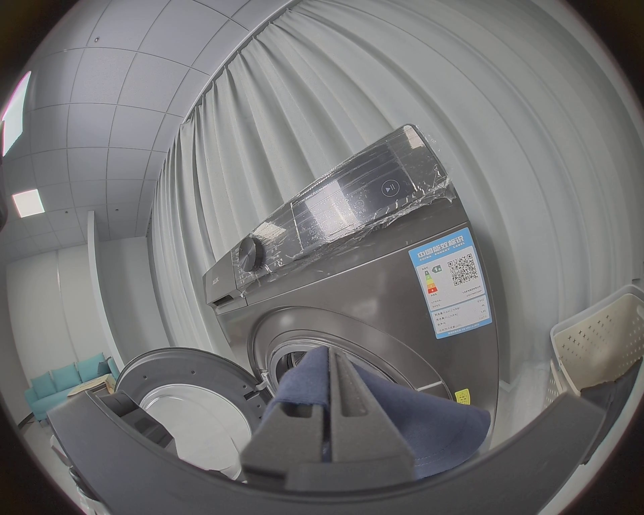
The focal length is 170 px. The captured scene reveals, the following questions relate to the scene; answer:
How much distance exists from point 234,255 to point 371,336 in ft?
0.950

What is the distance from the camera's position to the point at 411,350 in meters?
0.188

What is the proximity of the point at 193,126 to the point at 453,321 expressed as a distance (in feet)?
7.736

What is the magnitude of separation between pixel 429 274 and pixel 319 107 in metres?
0.947

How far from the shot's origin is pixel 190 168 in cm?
120.8

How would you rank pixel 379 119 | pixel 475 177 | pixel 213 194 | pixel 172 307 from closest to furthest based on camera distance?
1. pixel 475 177
2. pixel 379 119
3. pixel 213 194
4. pixel 172 307

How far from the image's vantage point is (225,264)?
1.169 feet

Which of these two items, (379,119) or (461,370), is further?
(379,119)

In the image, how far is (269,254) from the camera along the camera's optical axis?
0.875ft

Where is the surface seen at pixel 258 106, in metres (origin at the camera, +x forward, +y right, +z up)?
(0.837, -0.399, 0.940)

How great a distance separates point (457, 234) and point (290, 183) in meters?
0.786

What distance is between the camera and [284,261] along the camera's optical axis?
248 millimetres

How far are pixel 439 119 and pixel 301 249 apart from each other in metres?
0.768

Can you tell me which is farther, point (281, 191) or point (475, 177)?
point (281, 191)

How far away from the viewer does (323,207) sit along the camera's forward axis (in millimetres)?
210

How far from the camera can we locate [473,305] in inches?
5.69

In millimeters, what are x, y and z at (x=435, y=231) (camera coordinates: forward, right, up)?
(156, 113, 25)

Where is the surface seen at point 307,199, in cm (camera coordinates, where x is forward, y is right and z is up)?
(22.5, -2.0, 7.7)

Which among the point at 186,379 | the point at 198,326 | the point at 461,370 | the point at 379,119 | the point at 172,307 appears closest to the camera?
the point at 461,370

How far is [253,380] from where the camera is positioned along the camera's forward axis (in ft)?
1.210

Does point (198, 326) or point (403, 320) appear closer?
point (403, 320)

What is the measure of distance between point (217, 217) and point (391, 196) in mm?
1170

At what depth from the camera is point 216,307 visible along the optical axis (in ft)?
1.396
